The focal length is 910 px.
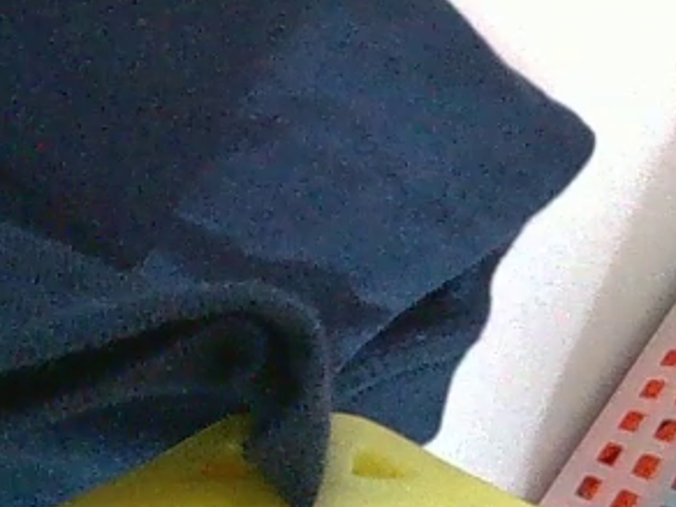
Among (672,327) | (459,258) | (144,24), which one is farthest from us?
(672,327)

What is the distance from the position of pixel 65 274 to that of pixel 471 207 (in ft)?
0.28

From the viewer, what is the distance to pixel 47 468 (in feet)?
0.54

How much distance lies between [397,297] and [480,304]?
0.03 meters

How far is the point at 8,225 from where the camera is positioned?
6.36 inches

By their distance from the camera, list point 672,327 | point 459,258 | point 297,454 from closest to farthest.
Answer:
point 297,454 < point 459,258 < point 672,327

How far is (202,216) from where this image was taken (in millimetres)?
179

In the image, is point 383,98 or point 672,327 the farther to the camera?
point 672,327

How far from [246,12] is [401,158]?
0.149ft

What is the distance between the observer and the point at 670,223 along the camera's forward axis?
27.6cm

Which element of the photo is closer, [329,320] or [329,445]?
[329,445]

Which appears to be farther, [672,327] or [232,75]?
[672,327]

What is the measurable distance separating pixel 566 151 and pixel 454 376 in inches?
2.70

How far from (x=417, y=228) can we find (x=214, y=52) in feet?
0.19

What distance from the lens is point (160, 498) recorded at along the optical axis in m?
0.08

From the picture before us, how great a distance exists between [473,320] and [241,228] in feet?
0.22

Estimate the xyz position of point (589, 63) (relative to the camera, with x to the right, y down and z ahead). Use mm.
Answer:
(68, -52, 246)

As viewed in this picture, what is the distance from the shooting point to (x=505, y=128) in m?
0.20

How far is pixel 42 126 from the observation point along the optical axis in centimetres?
16.1

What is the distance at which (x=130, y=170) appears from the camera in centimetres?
17.0

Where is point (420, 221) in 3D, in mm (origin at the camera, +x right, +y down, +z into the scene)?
(17, -7, 197)

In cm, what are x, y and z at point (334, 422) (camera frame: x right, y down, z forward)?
(0.0, 1.6, 9.0)

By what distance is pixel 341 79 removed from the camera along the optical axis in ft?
0.60
